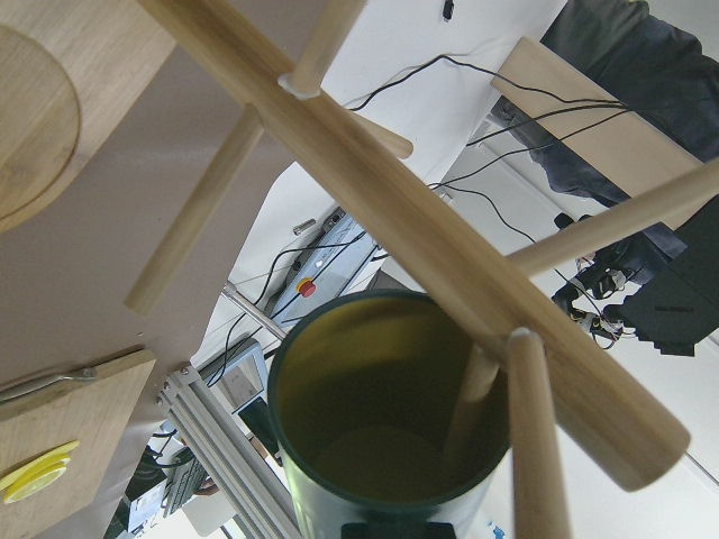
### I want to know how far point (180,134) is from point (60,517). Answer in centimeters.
Best guess: 56.7 centimeters.

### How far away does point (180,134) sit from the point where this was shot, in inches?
The camera is 13.5 inches from point (180,134).

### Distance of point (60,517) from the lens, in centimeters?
65.3 centimeters.

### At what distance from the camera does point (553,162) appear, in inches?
Maybe 47.0 inches.

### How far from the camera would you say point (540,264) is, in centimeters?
Roughly 15.9 centimeters from the viewpoint.

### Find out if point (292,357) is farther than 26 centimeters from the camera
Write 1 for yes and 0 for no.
0

